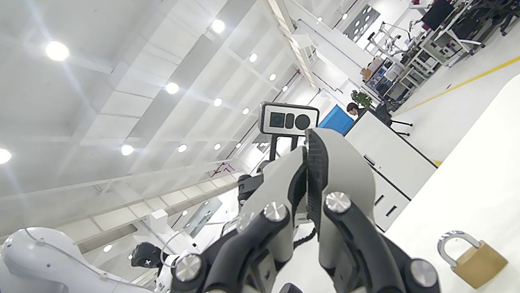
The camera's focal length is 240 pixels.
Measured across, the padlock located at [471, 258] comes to 4 centimetres.
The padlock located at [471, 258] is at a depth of 23 centimetres.
